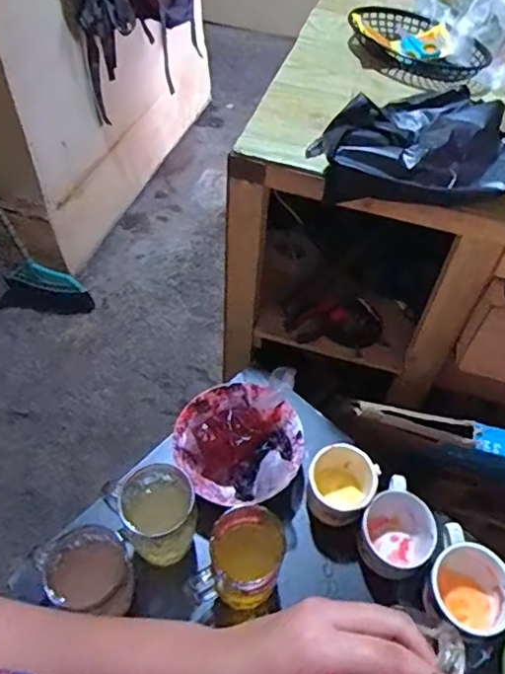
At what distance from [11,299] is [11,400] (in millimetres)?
348

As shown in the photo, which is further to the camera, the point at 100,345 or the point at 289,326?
the point at 100,345

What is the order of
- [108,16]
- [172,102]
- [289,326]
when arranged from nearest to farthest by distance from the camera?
[289,326]
[108,16]
[172,102]

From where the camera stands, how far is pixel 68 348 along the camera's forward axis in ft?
6.028

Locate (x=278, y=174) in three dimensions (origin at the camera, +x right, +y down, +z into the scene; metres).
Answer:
(0.031, -0.195, 0.670)

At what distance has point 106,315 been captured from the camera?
189.8 centimetres

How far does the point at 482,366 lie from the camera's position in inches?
29.54

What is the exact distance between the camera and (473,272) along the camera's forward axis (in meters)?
0.685

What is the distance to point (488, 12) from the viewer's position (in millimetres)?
767

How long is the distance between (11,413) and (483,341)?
142.7 cm

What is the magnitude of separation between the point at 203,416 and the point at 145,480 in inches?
5.26

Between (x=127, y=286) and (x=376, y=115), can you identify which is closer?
(x=376, y=115)

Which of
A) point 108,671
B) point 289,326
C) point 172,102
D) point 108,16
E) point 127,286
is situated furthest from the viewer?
point 172,102

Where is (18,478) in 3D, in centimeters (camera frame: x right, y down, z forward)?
(-62.6, 37.0, 164.0)

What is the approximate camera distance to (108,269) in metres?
1.992

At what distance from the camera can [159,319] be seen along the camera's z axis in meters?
1.864

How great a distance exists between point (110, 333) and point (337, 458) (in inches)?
49.31

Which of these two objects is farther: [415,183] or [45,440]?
[45,440]

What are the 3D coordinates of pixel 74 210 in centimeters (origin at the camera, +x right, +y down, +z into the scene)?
(-58.1, -41.8, 188.8)

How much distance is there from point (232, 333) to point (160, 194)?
149.0 cm

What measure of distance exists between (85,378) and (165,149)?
1.114m

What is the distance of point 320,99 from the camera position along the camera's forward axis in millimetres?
748

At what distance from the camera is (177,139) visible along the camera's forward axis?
2.461 m
